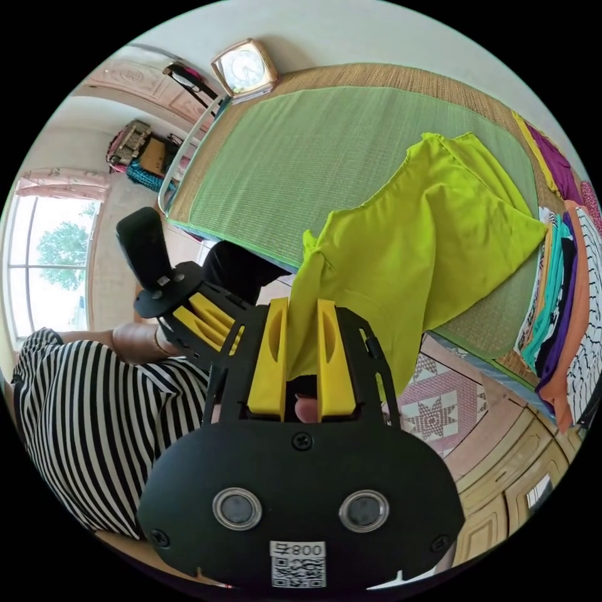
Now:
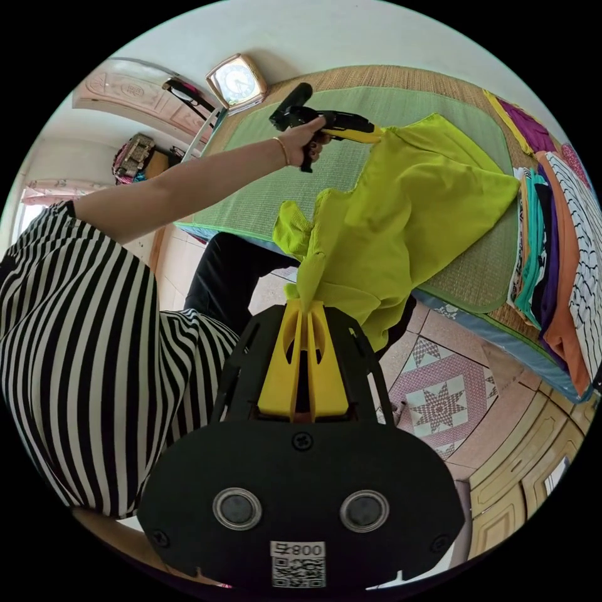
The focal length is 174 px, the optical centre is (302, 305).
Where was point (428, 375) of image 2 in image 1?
[424, 389]
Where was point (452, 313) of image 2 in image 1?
[462, 354]
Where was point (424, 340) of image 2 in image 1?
[423, 356]
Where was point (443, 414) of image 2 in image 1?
[434, 425]
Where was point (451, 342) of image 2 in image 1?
[449, 359]
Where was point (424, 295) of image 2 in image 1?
[439, 337]
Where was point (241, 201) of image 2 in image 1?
[244, 206]
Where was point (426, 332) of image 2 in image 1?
[426, 348]
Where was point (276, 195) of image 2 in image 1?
[286, 204]
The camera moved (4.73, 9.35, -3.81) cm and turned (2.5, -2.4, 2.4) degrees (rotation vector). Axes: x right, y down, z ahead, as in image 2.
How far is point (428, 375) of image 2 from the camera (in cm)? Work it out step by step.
Same point in image 1: (424, 389)
Lens distortion: too large to triangulate
Estimated depth ≈ 77.4 cm
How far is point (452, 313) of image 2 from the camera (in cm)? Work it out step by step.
Same point in image 1: (462, 354)
Lens distortion: too large to triangulate
Estimated depth ≈ 31.8 cm
